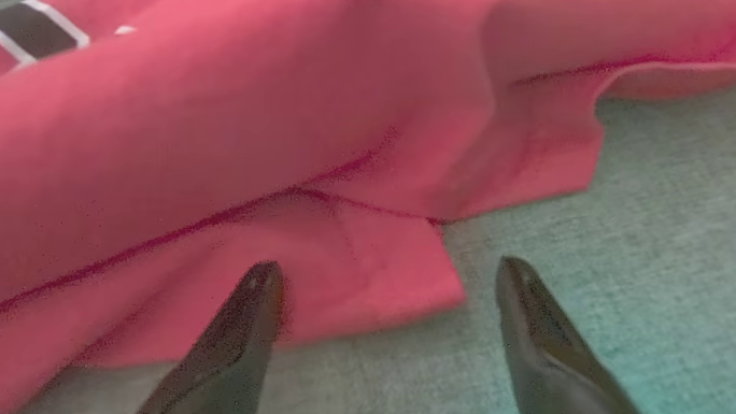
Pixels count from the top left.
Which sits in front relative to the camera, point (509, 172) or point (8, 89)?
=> Point (8, 89).
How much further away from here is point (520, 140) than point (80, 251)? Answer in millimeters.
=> 22 millimeters.
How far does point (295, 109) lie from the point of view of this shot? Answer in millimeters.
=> 96 millimeters.
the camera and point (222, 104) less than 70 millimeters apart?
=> No.
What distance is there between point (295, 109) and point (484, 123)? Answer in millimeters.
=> 37 millimeters.
